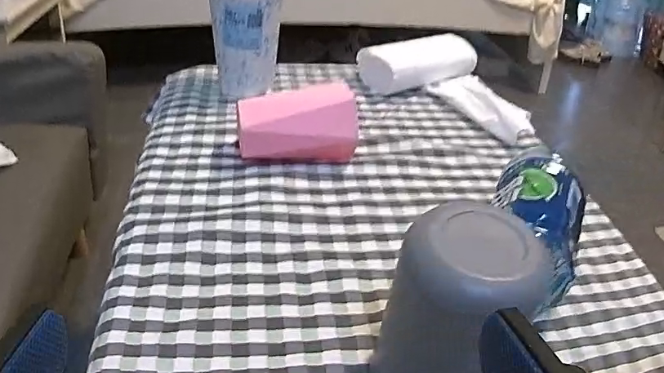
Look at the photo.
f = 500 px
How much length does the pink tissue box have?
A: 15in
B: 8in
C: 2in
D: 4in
D: 4in
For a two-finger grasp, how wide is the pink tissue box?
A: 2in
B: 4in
A: 2in
